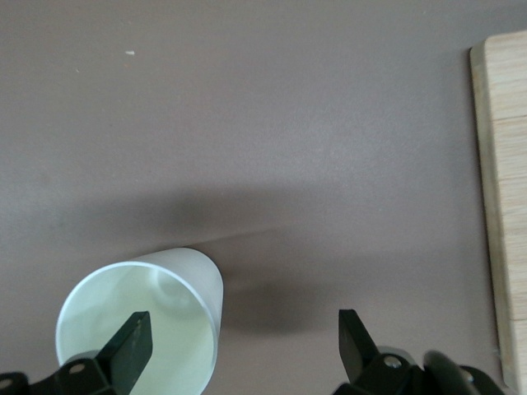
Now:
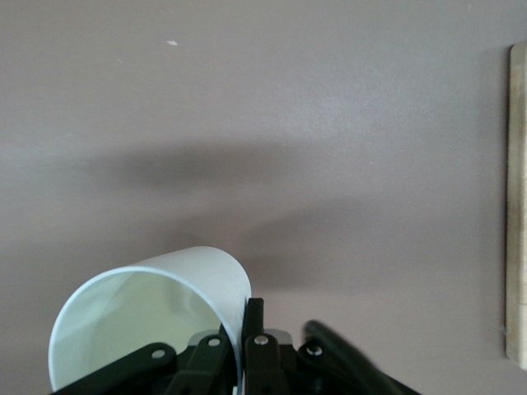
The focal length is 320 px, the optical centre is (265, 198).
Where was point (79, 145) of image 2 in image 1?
[32, 156]
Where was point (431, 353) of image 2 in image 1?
hidden
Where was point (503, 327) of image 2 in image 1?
[497, 349]
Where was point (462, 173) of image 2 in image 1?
[434, 177]
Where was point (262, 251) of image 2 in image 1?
[225, 267]
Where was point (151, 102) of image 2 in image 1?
[107, 111]
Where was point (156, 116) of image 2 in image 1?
[113, 125]
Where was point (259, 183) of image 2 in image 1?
[220, 193]
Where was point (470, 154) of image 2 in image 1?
[441, 157]
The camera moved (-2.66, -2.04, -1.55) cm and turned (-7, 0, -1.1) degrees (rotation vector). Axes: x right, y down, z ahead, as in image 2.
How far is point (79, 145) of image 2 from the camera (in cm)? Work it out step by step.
Match in image 1: (32, 156)
Lens distortion: small
Corrected for the turn = (32, 156) rotated by (7, 0, 1.1) degrees = (27, 111)
Disparity in x = 27 - 79 = -52 px
Pixels from centre = 27 - 265 = -238 px
Depth = (focal length * move right - pixels from centre * move ahead) / disparity = (320 * (-2.66) - (-238) * (-1.55)) / (-52) = (-851.2 - 368.9) / (-52) = -1220.1 / (-52) = 23.5 cm
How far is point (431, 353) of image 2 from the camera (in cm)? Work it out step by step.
Match in image 1: hidden, so can't triangulate
Estimated depth: about 25.3 cm
